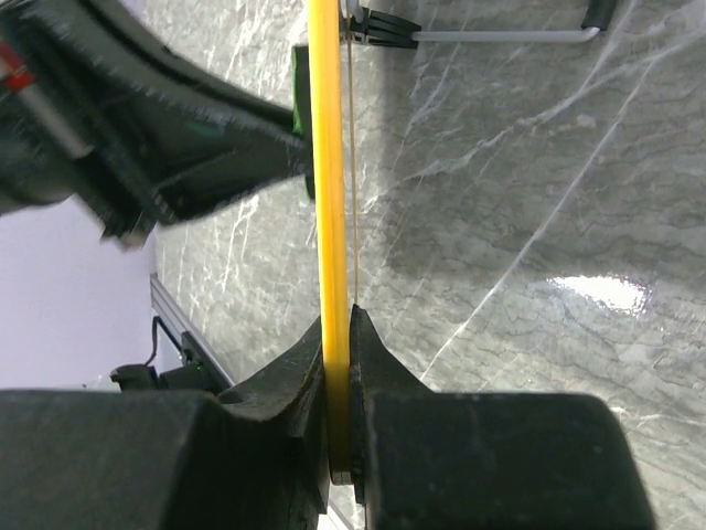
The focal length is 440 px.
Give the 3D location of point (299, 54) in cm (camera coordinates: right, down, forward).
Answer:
(-2.7, -8.9, 18.5)

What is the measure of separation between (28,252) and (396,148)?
70.7 cm

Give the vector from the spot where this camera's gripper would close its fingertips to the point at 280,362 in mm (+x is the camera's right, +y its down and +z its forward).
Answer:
(-12, 3, -54)

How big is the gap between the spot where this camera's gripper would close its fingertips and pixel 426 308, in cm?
14.8

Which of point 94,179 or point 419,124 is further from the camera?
point 419,124

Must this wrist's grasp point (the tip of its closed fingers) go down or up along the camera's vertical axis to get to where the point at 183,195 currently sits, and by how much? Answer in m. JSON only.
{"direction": "up", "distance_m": 0.051}

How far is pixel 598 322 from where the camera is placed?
204 millimetres

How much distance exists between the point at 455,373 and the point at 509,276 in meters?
0.08

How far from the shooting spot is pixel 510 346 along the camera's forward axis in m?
0.24

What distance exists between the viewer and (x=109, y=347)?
85.2 centimetres

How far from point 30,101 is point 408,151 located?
0.637 ft

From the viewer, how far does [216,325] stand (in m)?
0.61

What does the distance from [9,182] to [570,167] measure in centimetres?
25.3

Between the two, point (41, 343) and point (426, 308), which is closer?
point (426, 308)

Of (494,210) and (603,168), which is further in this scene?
(494,210)

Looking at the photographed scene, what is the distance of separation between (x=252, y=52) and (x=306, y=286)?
8.93 inches

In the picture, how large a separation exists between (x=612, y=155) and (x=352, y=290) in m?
0.21

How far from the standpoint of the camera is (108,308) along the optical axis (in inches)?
32.32

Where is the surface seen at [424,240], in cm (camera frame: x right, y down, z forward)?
(4.0, -1.5, 28.0)

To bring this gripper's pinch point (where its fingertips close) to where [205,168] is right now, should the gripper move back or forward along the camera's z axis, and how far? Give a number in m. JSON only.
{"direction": "forward", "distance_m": 0.054}

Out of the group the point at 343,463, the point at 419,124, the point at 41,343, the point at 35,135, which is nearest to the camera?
the point at 343,463

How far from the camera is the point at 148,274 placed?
84.4 centimetres

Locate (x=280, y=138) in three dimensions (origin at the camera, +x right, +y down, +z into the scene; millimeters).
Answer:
(-37, -57, 199)

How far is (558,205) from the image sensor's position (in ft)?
0.69

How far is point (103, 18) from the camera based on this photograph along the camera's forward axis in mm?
168

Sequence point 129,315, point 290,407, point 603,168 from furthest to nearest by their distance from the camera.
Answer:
1. point 129,315
2. point 603,168
3. point 290,407

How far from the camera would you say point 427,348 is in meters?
0.29
